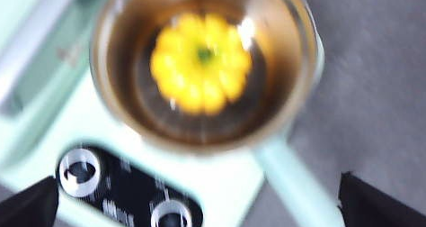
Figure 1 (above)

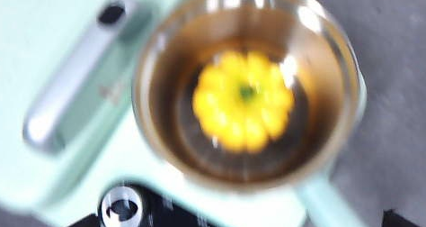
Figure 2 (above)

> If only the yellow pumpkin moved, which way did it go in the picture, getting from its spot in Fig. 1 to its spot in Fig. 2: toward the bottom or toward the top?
Toward the bottom
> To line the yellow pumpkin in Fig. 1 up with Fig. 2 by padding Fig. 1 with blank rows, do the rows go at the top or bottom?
Top
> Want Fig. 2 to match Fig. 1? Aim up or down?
Down
